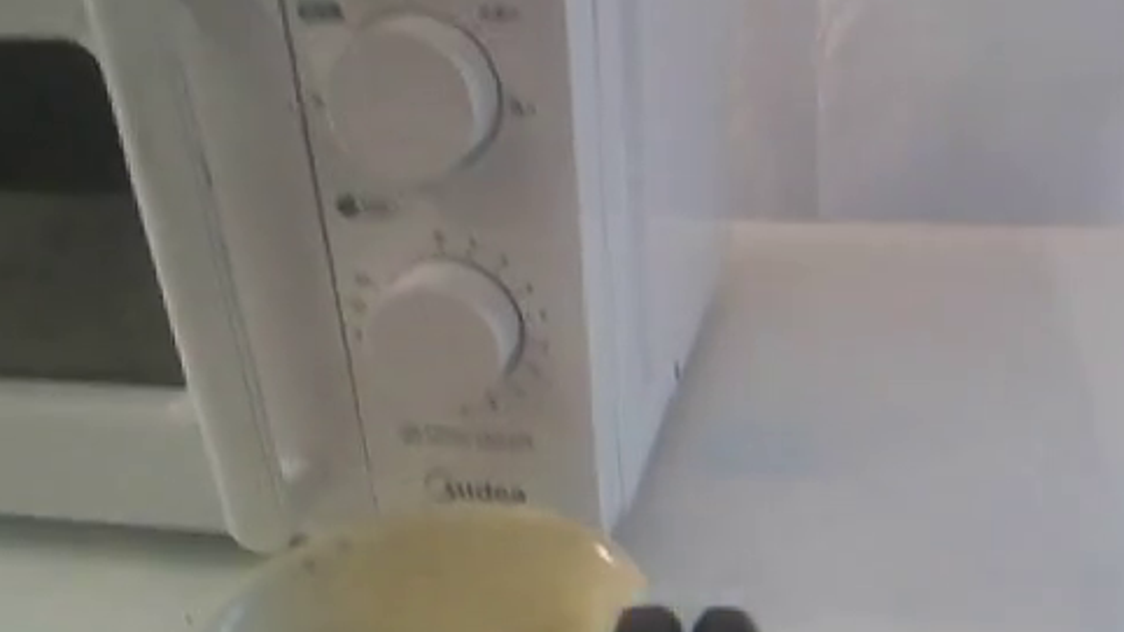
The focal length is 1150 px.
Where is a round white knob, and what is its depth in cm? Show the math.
Pixel: (413, 87)
Edge pixels: (336, 135), (488, 59)
Apparent size = √((488 - 336)² + (135 - 59)²) = 170 px
Real size ≈ 4.9 cm
Depth = focal length · real size / apparent size = 1150 · 4.9 / 170 = 33.1 cm
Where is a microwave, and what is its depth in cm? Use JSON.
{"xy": [325, 180], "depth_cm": 33.7}
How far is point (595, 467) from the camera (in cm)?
38.1
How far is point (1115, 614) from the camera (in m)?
0.408
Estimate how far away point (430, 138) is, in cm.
31.8
